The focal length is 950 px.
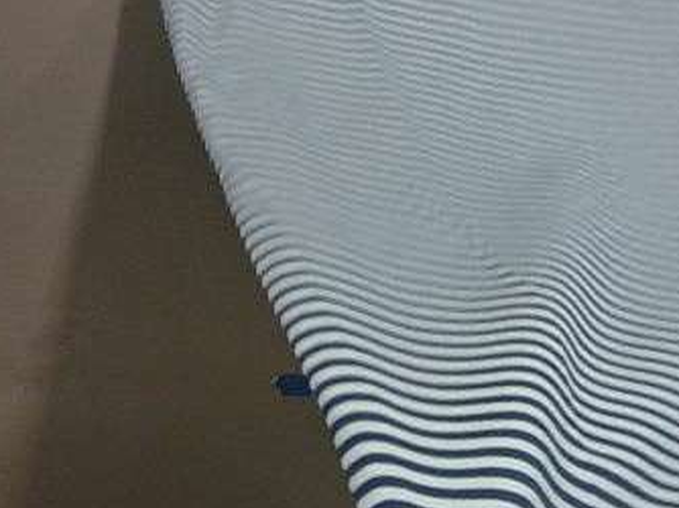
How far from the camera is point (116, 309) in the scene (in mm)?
380

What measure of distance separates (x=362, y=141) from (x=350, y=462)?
0.157 meters

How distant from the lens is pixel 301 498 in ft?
1.299

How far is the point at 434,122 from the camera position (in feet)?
1.181

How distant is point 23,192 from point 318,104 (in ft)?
0.398

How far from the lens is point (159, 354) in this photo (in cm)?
38.3

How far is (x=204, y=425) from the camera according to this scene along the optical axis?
15.24 inches

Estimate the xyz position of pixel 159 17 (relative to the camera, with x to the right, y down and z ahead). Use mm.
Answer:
(-72, -94, 384)

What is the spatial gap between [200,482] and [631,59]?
25.8 centimetres

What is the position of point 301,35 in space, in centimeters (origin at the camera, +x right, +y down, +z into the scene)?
(-1.4, -8.4, 36.9)

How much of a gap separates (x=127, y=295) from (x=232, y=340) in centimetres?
4.6

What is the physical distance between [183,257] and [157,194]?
0.090 feet

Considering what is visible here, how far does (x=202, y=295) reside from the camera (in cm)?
38.7

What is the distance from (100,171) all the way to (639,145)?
21.9cm

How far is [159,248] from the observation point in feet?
1.260

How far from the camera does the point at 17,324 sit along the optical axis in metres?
0.371

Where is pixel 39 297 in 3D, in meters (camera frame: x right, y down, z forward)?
(-0.117, 0.017, 0.373)

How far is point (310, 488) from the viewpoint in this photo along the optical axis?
1.302 ft
